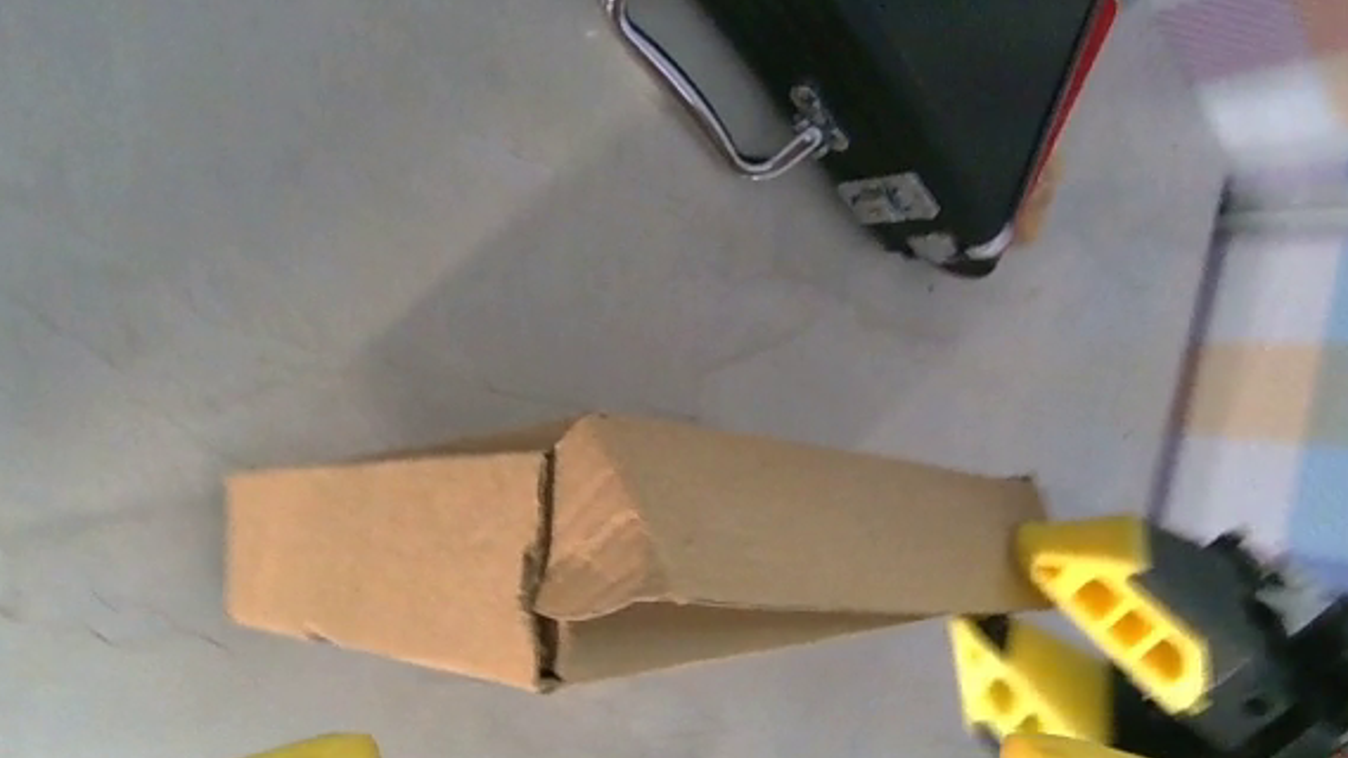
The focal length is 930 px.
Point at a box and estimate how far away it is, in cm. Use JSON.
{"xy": [593, 548], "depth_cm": 15.1}
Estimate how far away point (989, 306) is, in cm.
53.3
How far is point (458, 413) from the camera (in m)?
0.31
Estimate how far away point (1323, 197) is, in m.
0.76
